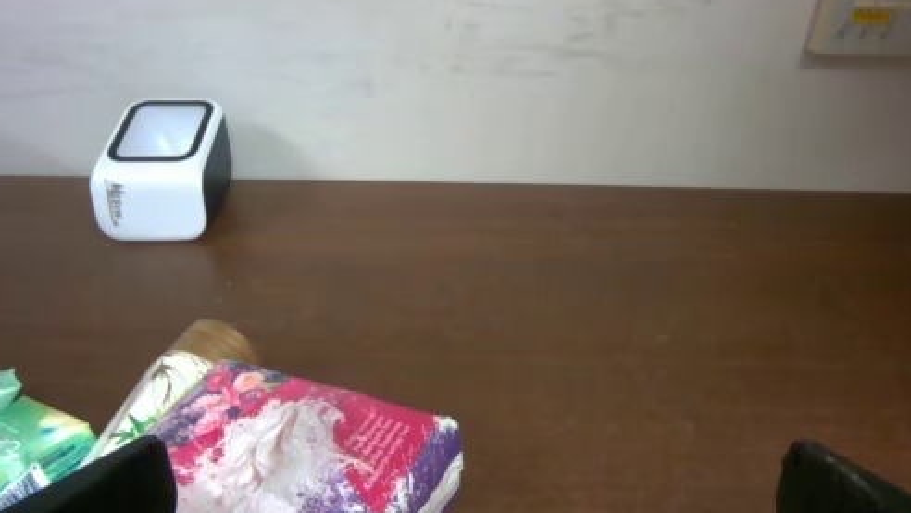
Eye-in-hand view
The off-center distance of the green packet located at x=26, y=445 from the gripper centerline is 20.4 cm to the left.
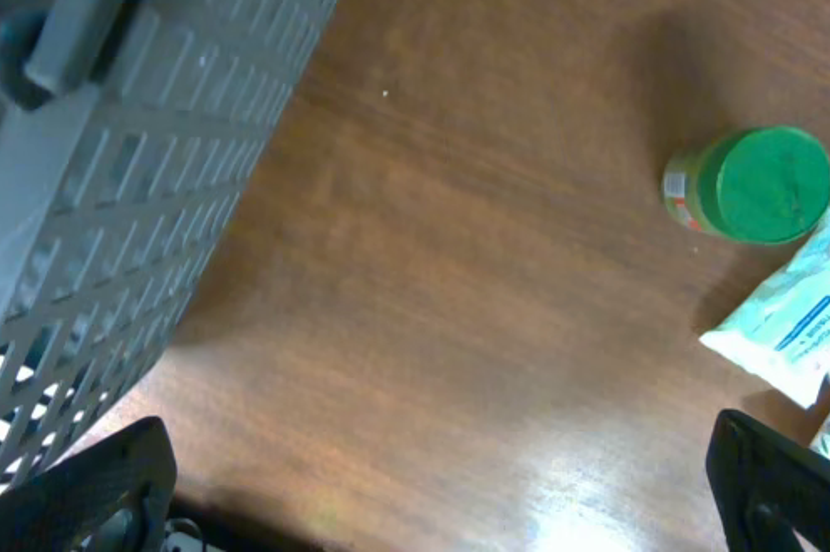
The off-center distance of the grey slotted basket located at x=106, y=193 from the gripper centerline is 10.9 cm to the left.
